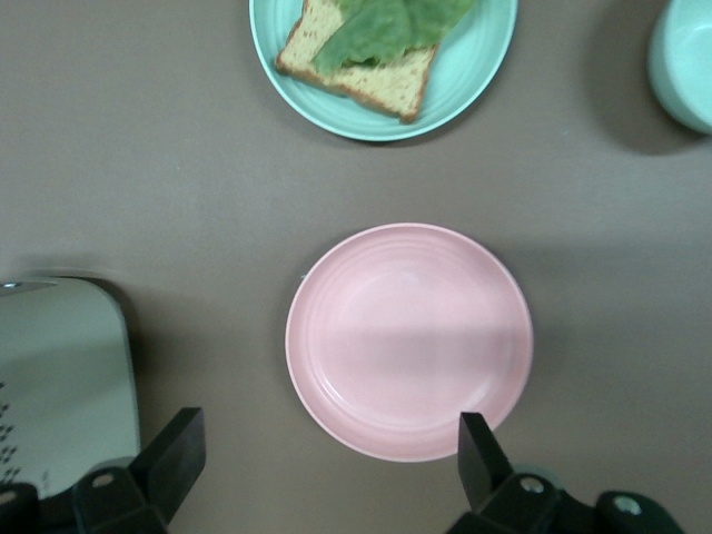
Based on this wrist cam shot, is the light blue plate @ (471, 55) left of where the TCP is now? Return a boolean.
False
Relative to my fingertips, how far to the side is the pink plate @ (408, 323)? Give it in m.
Right by 0.052 m
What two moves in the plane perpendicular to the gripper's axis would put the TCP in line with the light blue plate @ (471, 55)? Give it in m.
Right by 0.098 m, up by 0.217 m
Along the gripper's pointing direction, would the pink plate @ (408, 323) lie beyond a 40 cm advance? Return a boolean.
False
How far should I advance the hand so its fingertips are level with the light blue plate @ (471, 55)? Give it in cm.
19.2 cm
